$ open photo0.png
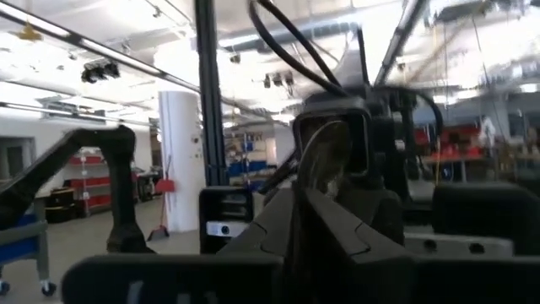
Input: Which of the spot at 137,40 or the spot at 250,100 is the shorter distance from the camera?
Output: spot at 137,40
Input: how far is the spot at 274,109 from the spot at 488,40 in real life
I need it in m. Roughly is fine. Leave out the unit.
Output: 3.3
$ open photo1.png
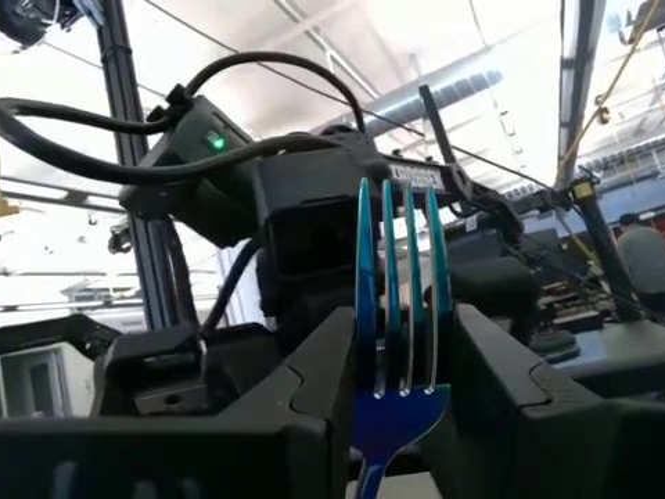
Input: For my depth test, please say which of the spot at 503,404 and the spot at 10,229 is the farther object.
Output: spot at 10,229
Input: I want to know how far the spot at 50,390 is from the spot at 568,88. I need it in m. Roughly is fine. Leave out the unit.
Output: 4.9
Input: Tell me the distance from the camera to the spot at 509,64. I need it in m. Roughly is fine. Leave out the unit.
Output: 3.5
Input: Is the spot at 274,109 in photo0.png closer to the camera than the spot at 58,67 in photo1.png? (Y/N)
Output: N
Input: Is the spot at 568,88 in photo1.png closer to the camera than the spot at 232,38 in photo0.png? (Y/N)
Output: Y
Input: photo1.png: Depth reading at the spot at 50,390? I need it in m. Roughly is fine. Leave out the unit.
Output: 3.9
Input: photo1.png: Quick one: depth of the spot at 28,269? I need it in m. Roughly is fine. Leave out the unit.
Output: 4.4
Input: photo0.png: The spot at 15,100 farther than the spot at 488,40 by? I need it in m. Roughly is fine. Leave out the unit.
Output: 0.8
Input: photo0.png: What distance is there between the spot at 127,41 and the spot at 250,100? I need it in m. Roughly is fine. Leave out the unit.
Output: 2.0
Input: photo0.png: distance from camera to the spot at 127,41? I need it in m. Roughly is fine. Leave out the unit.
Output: 3.9
